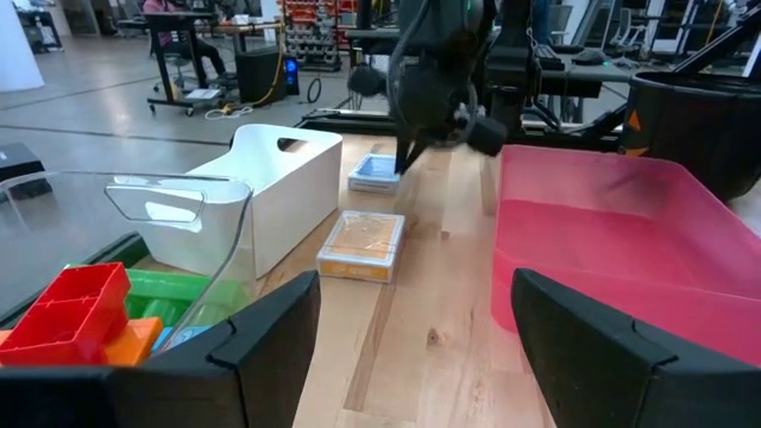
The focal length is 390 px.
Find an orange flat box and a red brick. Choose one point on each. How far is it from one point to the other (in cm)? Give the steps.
Orange flat box: pixel (362, 243), depth: about 35.4 cm
Red brick: pixel (65, 310), depth: about 19.6 cm
Offset across the image: about 14.5 cm
Depth offset = 35.4 - 19.6 = 15.8 cm
Straight-line distance = sqrt(offset across the image^2 + depth offset^2) = sqrt(14.5^2 + 15.8^2) = 21.4 cm
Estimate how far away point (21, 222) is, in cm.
28.9
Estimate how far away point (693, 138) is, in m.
0.43
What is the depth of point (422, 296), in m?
0.32
